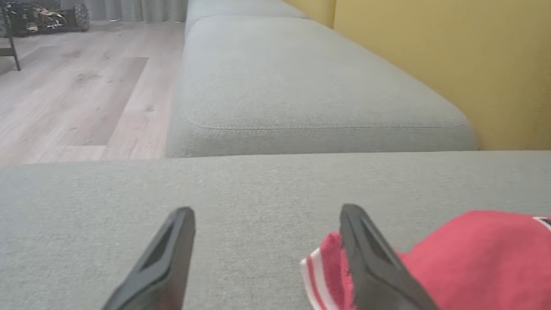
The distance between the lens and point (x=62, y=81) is 182.2 centimeters.
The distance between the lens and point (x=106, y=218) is 31.0 centimeters.
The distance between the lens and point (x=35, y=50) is 233.3 centimeters.
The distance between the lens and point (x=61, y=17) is 281.7 centimeters.
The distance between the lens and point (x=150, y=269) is 7.8 centimeters.
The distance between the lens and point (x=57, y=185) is 36.2 centimeters.
